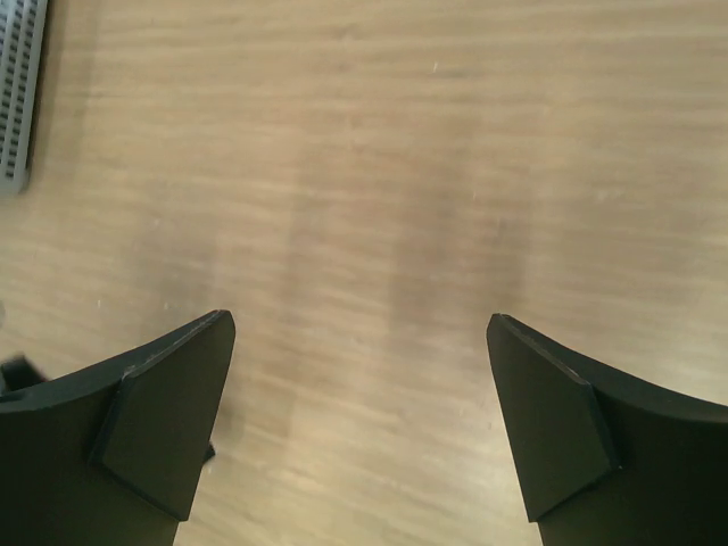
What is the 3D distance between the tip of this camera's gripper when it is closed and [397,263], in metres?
0.141

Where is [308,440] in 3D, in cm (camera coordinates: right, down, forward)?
(-3.9, 11.6, 30.7)

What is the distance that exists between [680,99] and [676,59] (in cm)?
2.2

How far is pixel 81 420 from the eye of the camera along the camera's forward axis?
0.236ft

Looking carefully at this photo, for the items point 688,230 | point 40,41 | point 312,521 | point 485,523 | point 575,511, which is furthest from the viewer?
point 40,41

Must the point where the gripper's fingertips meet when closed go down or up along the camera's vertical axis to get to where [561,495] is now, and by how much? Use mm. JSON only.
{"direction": "down", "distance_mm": 30}

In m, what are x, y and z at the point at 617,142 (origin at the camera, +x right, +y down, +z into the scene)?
(0.137, -0.071, 0.240)

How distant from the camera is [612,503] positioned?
7.6 cm

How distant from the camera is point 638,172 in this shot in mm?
235

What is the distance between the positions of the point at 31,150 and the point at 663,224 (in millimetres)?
541

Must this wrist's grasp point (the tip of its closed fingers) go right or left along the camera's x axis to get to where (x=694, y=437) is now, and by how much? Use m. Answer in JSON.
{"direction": "right", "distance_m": 0.045}

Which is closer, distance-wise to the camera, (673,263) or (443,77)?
(673,263)

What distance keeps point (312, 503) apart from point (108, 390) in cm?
26.0

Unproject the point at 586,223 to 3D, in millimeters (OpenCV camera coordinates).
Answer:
(122, -27, 244)

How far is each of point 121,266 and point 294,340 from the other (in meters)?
0.185

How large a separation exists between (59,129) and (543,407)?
495mm

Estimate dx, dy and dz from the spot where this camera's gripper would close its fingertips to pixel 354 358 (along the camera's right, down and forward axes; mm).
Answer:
(-5, 39, 146)

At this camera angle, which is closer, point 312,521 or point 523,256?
point 523,256

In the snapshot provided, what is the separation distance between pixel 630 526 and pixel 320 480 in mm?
260

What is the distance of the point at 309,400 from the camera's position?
0.308m

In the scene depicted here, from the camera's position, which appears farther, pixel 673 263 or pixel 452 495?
pixel 452 495

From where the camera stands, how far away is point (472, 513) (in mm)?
262

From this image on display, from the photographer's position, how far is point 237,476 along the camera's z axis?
0.329 m

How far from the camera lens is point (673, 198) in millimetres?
229

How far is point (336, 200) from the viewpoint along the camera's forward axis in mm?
306

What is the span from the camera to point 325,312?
0.306 meters

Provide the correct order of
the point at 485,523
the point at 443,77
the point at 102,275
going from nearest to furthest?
the point at 485,523 < the point at 443,77 < the point at 102,275
